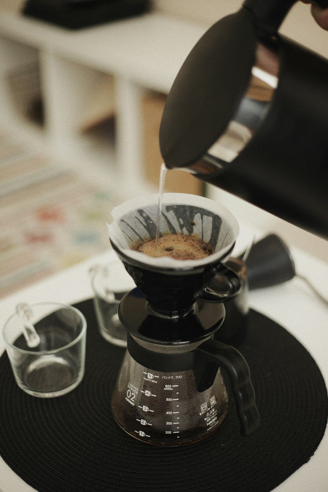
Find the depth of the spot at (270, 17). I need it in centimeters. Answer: 67.4 cm
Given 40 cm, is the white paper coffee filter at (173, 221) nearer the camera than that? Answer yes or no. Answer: no
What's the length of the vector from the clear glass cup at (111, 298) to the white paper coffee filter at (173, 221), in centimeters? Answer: 20.9 cm
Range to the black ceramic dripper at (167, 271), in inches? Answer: 26.6 in
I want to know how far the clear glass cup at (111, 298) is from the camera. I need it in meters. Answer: 0.947 m
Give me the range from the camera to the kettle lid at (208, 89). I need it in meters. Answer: 0.667 m
